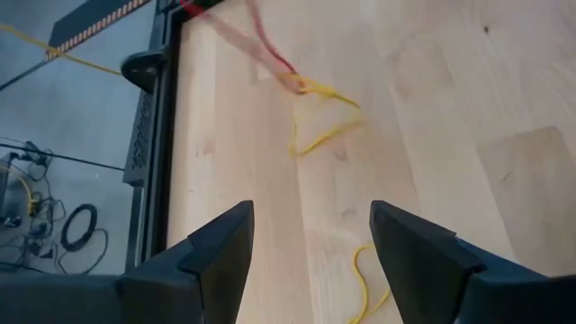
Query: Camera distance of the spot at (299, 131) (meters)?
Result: 0.278 metres
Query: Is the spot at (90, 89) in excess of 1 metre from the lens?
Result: yes
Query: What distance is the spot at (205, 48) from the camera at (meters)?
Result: 0.381 metres
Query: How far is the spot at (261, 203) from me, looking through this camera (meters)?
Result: 0.273 metres
